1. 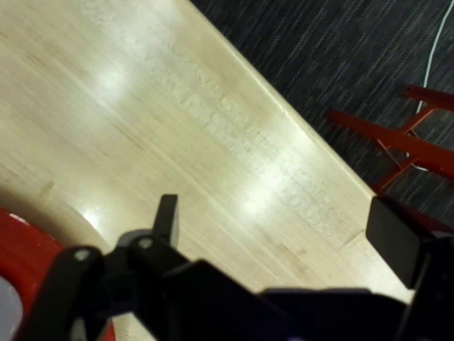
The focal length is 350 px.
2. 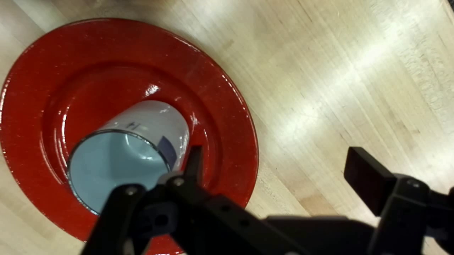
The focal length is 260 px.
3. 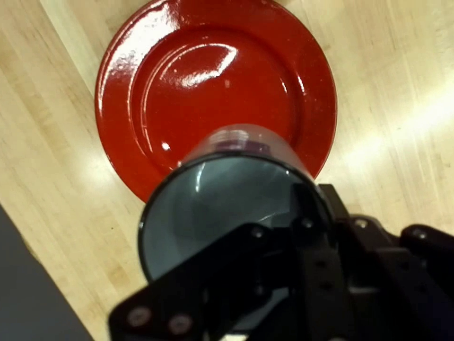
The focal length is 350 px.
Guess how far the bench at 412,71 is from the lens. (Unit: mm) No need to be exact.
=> 365 millimeters
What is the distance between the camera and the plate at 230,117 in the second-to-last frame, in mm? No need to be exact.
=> 243 millimeters
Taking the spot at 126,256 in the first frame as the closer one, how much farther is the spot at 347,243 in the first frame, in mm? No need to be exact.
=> 177 millimeters
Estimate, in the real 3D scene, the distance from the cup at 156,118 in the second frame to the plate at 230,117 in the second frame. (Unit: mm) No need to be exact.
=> 70 millimeters
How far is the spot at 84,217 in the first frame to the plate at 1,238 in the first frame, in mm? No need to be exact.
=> 57 millimeters
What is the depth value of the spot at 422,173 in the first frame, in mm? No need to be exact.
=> 1378 millimeters
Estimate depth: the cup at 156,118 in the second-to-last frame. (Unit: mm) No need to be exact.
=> 205 millimeters
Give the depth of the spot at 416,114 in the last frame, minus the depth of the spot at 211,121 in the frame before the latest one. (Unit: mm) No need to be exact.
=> 125 millimeters
